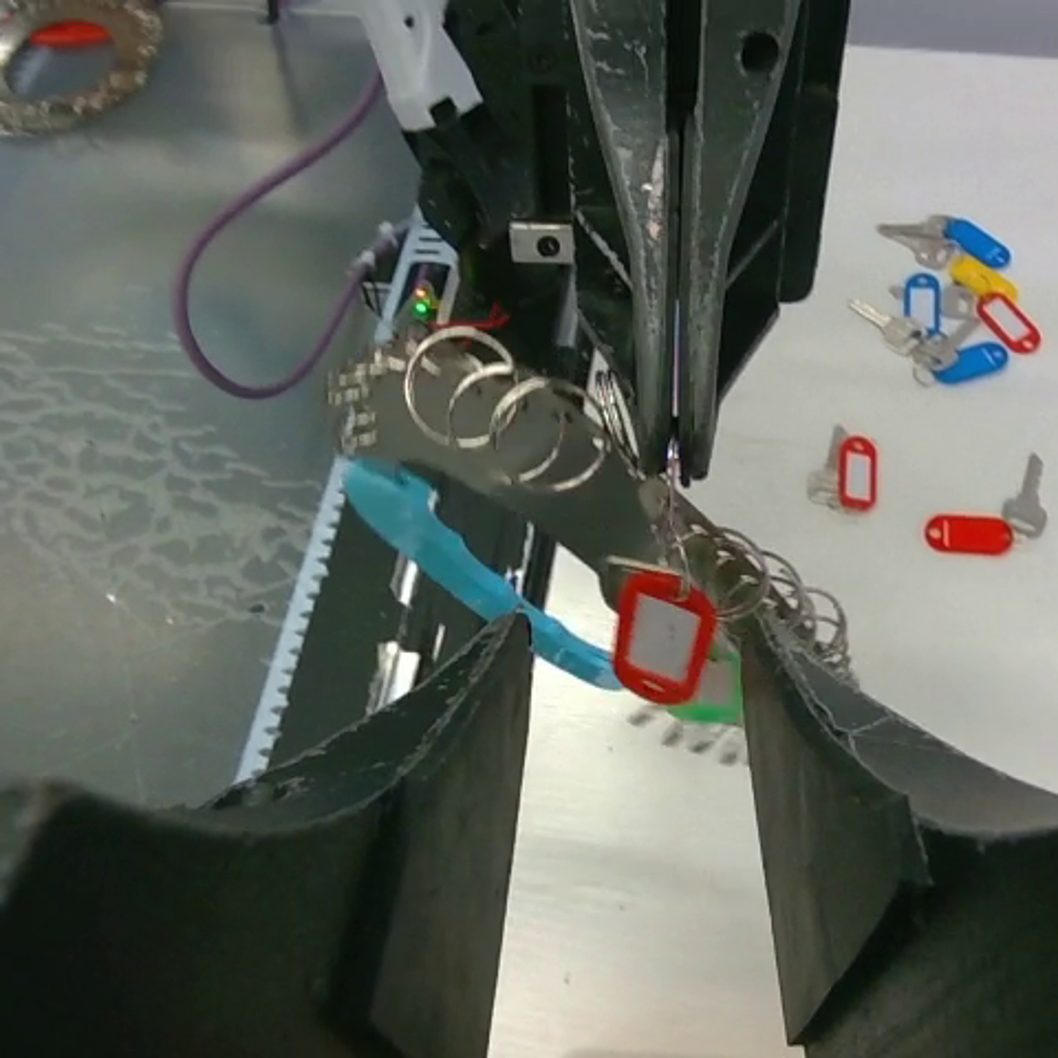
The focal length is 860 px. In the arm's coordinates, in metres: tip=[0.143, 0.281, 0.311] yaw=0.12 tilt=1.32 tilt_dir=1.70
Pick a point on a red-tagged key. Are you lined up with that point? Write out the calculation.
Red-tagged key: pixel (664, 635)
Spot straight below the gripper: (640, 665)
Offset right in the picture ~ 0.005 m
Offset up in the picture ~ 0.005 m
Picture right, in the arm's axes = (cos(yaw), sin(yaw)) = (cos(0.12), sin(0.12)) = (0.993, 0.120)
Picture up, in the arm's axes = (-sin(yaw), cos(yaw)) = (-0.120, 0.993)
Move = offset right * picture right + offset up * picture up = 0.005 * (0.993, 0.120) + 0.005 * (-0.120, 0.993) = (0.004, 0.006) m
New position = tip + move = (0.143, 0.281) + (0.004, 0.006) = (0.147, 0.287) m
Distance to move = sqrt(0.004**2 + 0.006**2) = 0.007 m
Lined up (within 0.02 m)? 0.007 < 0.02, so yes
